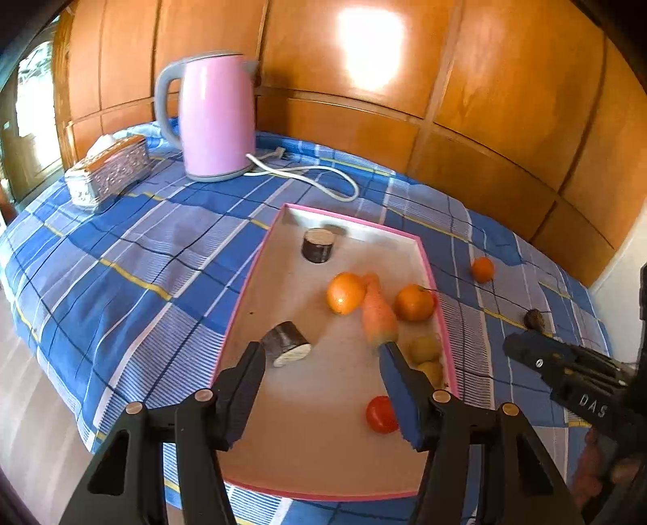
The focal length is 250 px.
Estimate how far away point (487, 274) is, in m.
0.315
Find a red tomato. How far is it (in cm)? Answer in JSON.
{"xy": [380, 416], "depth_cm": 15.8}
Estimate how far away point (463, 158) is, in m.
0.428
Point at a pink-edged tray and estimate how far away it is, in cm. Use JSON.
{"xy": [308, 444], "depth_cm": 15.4}
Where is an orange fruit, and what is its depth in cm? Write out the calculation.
Location: (347, 288)
Opposite edges: (338, 313), (352, 273)
Apparent size = sqrt((352 - 338)**2 + (313 - 273)**2) = 42 px
Actual size ~ 4.1 cm
Depth = focal length * actual size / apparent size = 250 * 4.1 / 42 = 24.4 cm
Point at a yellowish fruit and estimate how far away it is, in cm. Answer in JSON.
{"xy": [432, 369], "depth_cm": 19.1}
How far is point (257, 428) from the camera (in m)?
0.155
